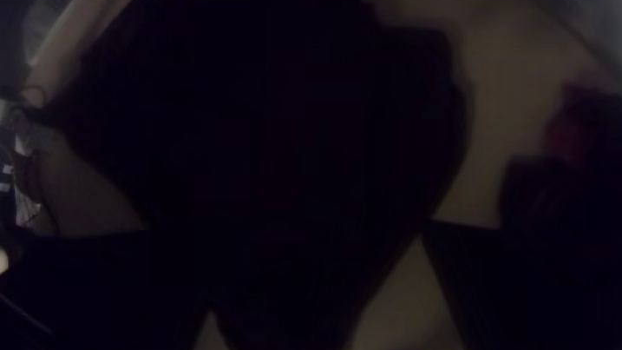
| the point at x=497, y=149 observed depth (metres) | 0.28 |
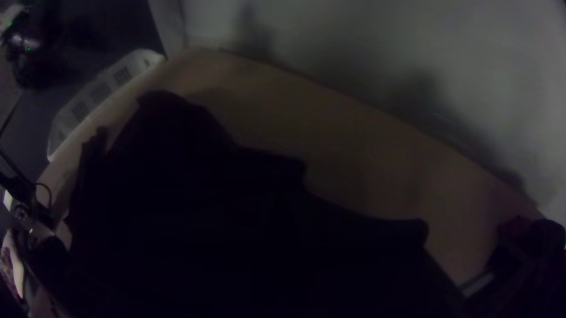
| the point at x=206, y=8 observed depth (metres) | 0.62 |
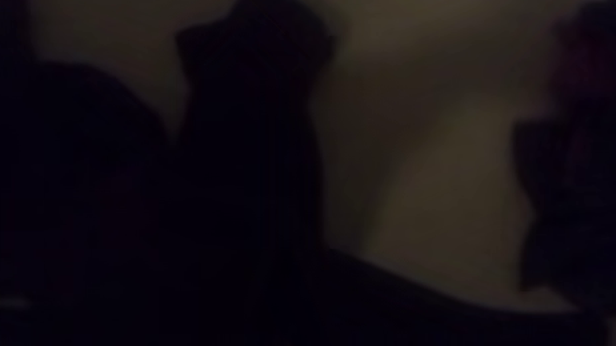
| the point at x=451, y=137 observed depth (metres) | 0.32 |
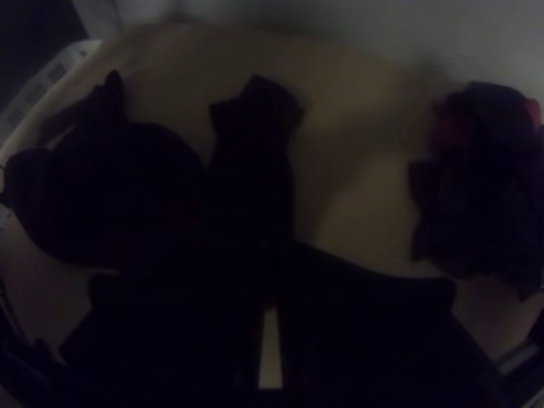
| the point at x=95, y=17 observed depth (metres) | 0.92 |
